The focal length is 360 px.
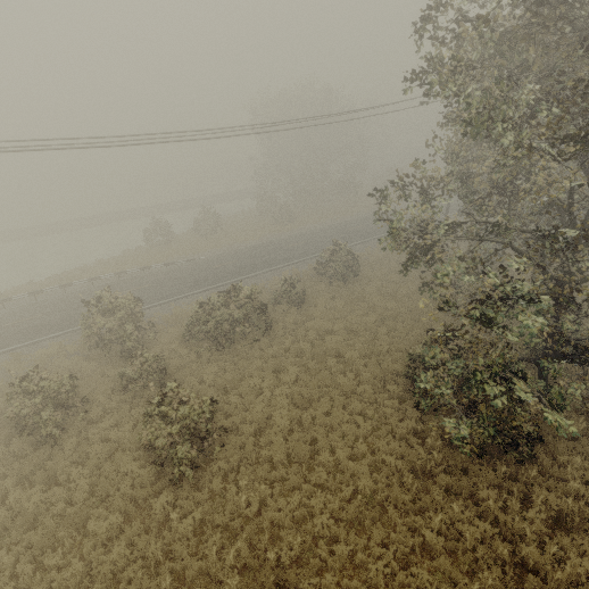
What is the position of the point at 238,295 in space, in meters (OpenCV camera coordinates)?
(-2.99, -0.01, 19.20)

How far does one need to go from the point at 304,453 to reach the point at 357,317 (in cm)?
964

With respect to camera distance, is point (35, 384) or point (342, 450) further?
point (35, 384)

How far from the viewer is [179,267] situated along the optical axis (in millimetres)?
31248

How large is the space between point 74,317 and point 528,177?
84.5 feet

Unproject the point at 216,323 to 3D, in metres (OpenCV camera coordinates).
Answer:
(-4.03, 1.46, 18.73)

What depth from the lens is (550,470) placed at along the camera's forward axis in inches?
459

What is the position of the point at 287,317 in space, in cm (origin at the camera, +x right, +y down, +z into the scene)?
(-46, 135, 2183)

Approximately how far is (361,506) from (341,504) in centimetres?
58

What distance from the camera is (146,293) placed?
26.5m

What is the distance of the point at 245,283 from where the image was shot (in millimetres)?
27390

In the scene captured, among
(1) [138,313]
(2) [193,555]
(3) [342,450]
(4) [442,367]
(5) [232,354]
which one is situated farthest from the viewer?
(1) [138,313]

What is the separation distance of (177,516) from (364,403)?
7.94m

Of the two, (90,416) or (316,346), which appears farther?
(316,346)

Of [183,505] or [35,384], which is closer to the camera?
[183,505]

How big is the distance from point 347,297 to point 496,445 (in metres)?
11.9

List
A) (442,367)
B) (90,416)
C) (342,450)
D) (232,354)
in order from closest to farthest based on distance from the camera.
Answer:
(342,450), (442,367), (90,416), (232,354)

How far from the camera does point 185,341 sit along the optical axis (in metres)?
19.8

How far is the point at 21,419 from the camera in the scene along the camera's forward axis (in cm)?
1468

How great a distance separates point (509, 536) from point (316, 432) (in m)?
6.31

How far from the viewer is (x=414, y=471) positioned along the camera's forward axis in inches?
481
